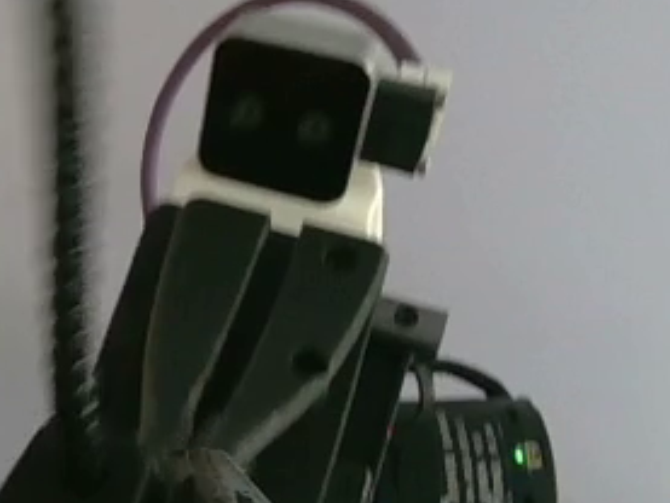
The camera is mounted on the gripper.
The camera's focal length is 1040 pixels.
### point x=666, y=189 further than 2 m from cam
no

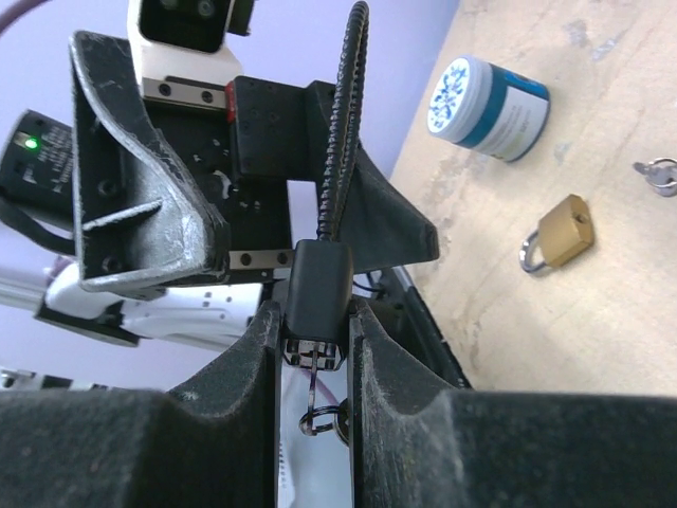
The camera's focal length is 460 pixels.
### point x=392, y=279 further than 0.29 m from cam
yes

